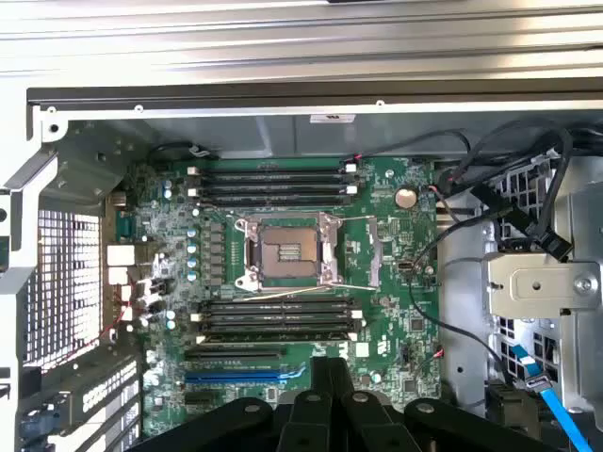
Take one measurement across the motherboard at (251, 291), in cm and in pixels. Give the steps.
True size ~ 28.9 cm
Edges: (131, 300), (434, 278)
Apparent size = sqrt((434 - 131)**2 + (300 - 278)**2) = 304 px
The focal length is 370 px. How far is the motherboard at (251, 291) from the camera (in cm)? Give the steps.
Distance from the camera = focal length * true size / apparent size = 370 * 28.9 / 304 = 35.2 cm
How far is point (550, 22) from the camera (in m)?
0.386
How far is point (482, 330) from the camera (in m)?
0.366
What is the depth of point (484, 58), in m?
0.387
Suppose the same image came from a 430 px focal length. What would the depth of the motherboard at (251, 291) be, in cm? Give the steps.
Distance from the camera = focal length * true size / apparent size = 430 * 28.9 / 304 = 40.9 cm
